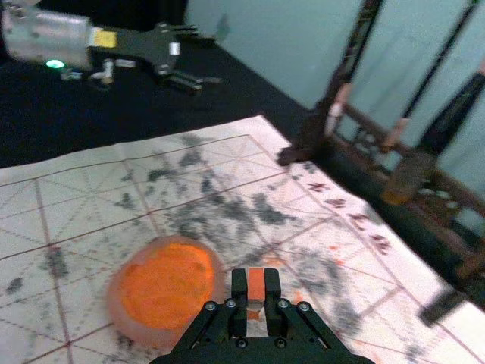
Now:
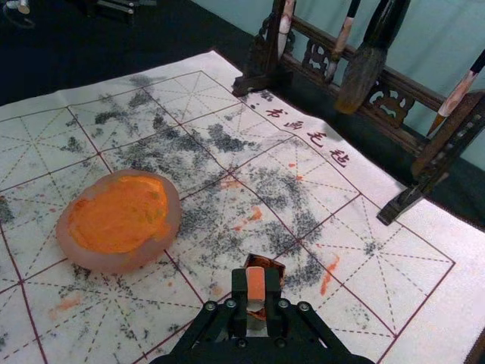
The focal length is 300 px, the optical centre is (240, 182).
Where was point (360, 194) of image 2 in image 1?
[401, 287]
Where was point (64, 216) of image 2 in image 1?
[114, 278]
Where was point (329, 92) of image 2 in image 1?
[375, 177]
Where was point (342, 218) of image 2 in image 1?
[382, 313]
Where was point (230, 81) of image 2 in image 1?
[275, 148]
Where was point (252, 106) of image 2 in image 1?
[295, 177]
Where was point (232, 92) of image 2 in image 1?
[276, 161]
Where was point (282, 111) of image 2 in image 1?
[324, 185]
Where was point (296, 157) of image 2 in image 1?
[337, 239]
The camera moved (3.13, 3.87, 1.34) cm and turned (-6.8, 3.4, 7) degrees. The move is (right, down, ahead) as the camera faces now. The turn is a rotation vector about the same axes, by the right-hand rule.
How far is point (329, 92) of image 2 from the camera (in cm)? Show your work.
Same point in image 1: (375, 177)
Lens distortion: small
With the camera's turn undone = (375, 177) rotated by (6.8, -3.4, -7) degrees = (352, 127)
Shift in y = 127 − 92 = 35 px
Pixels from centre = 127 − 182 = -55 px
Depth = (focal length × move down − pixels from centre × move ahead) ÷ shift = (300 × 3.87 − (-55) × 1.34) ÷ 35 = (1161 − (-73.7)) ÷ 35 = 1234.7 ÷ 35 = 35.3 cm
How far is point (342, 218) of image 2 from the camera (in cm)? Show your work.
Same point in image 1: (382, 313)
Lens distortion: small
With the camera's turn undone = (382, 313) rotated by (6.8, -3.4, -7) degrees = (367, 254)
Shift in y = 254 − 218 = 36 px
Pixels from centre = 254 − 182 = 72 px
Depth = (focal length × move down − pixels from centre × move ahead) ÷ shift = (300 × 3.87 − 72 × 1.34) ÷ 36 = (1161 − 96.48) ÷ 36 = 1064.52 ÷ 36 = 29.6 cm
